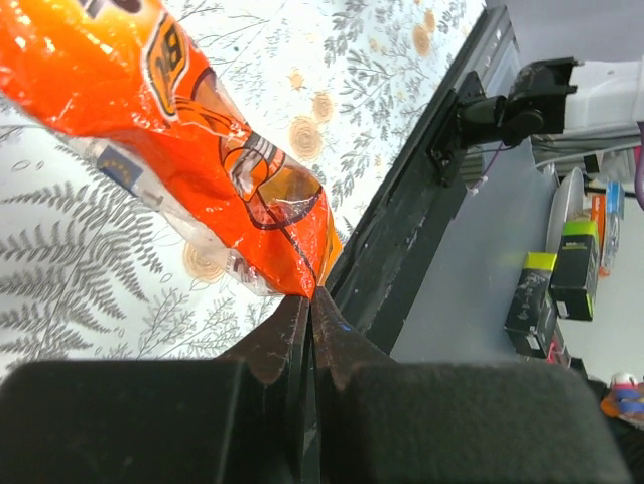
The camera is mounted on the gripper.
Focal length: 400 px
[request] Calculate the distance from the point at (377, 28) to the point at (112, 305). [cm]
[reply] 39.7 cm or so.
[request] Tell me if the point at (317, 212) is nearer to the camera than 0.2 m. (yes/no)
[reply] yes
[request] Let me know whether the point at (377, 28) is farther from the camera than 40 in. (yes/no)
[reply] no
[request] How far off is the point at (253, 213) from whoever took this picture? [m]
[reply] Approximately 0.125 m.
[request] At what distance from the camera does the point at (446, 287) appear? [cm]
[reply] About 56.7 cm from the camera.
